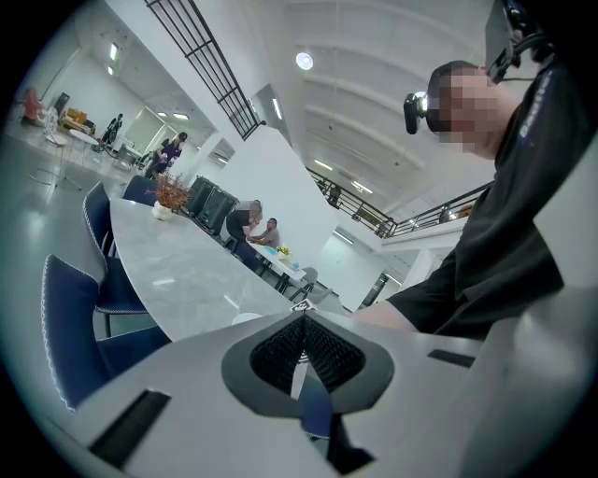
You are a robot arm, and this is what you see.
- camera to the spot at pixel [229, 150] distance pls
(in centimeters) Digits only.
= 409.1
